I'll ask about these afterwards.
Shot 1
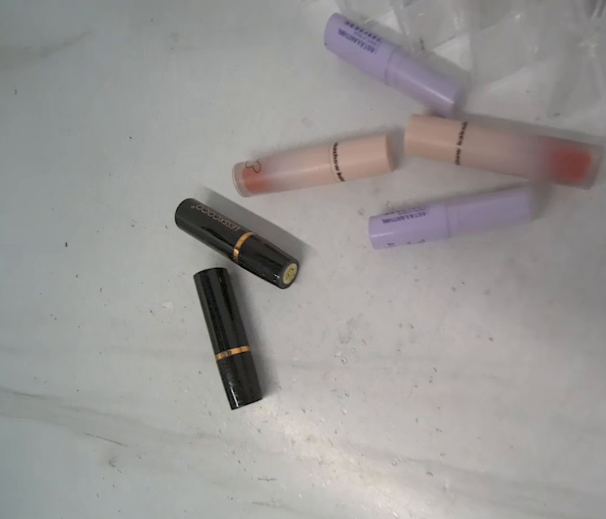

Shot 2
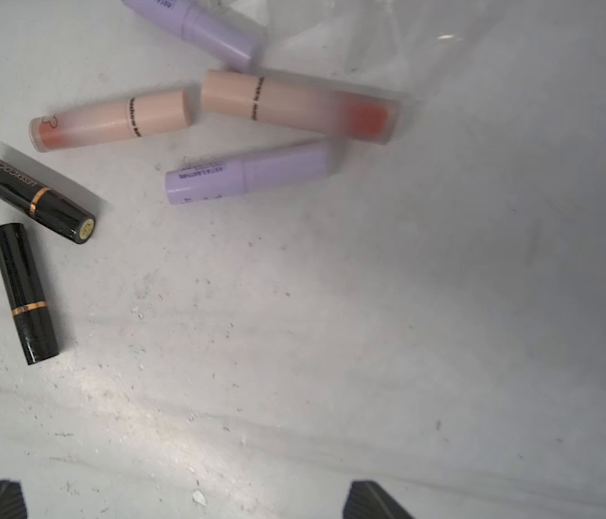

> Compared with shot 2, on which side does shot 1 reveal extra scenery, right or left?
left
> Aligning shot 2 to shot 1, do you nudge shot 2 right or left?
right
